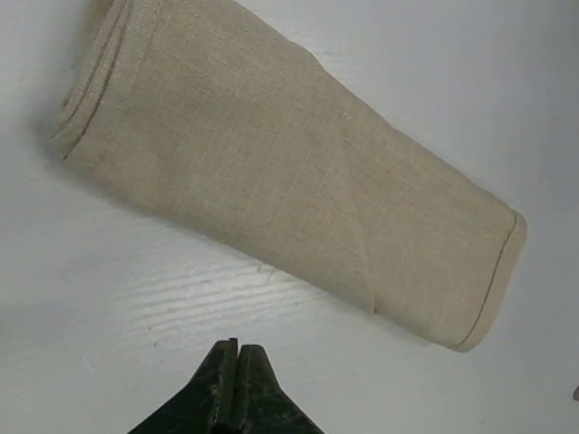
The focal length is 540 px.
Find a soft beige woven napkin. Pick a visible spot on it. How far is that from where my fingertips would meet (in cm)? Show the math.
Where the fingertips would meet: at (239, 352), depth ~ 14.9 cm
Soft beige woven napkin: at (206, 120), depth ~ 21.2 cm
Forward = object depth - fingertip depth = 21.2 - 14.9 = 6.3 cm
Right of the fingertips ~ -1.5 cm
Down from the fingertips ~ -8.5 cm
Total distance = sqrt(forward**2 + right**2 + down**2) = sqrt(6.3**2 + (-1.5)**2 + (-8.5)**2) = 10.7 cm
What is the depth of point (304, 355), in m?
0.288
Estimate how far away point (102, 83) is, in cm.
18.9
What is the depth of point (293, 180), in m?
0.231
